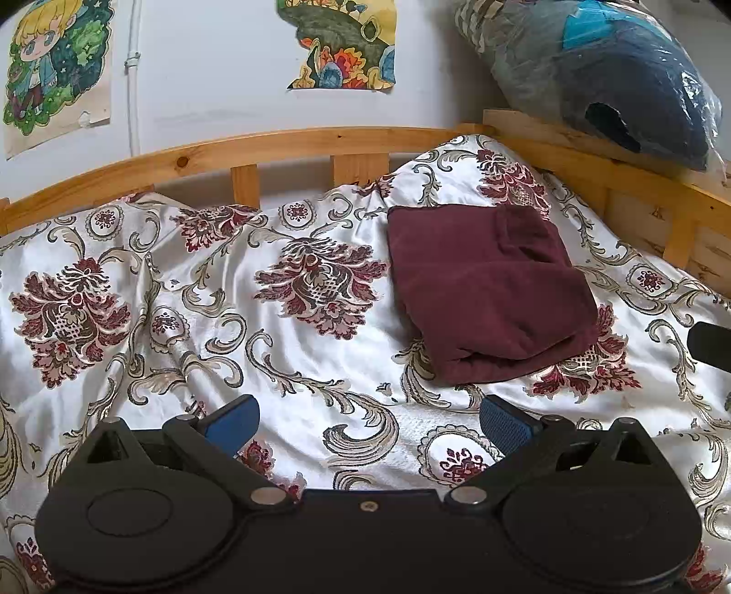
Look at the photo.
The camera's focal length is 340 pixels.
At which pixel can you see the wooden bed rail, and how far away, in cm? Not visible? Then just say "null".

273,146, 53cm

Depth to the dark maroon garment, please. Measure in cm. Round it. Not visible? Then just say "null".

From where the picture was taken, the dark maroon garment is about 31cm away.

